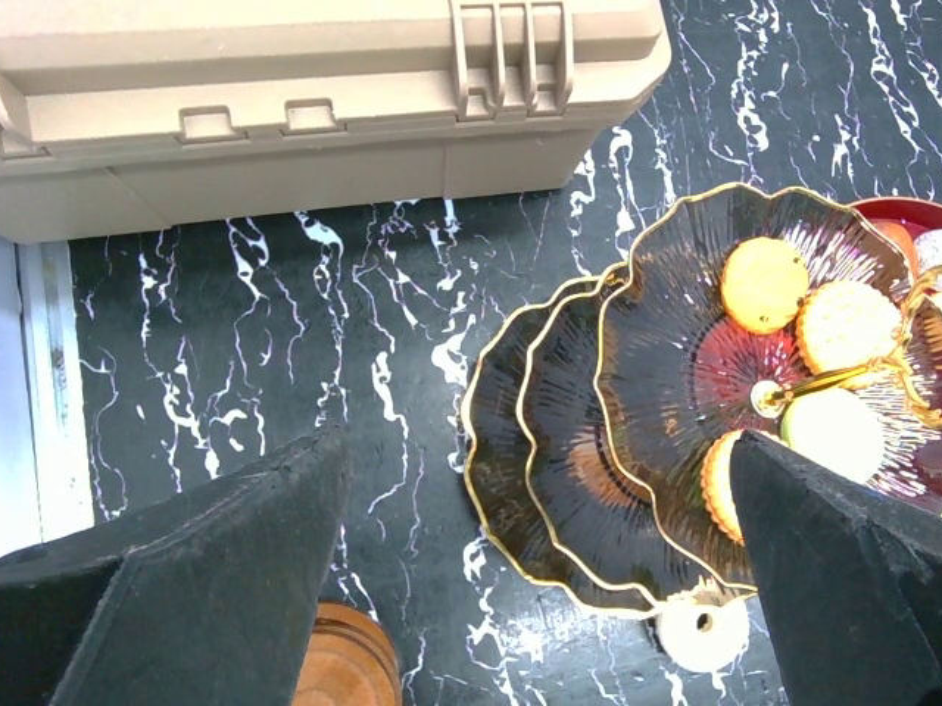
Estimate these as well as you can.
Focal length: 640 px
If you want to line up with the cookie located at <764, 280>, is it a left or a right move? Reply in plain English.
The cookie located at <764, 280> lies to the gripper's right.

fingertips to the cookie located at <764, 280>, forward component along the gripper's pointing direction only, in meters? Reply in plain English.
The fingertips would draw level with the cookie located at <764, 280> after a forward move of 0.120 meters.

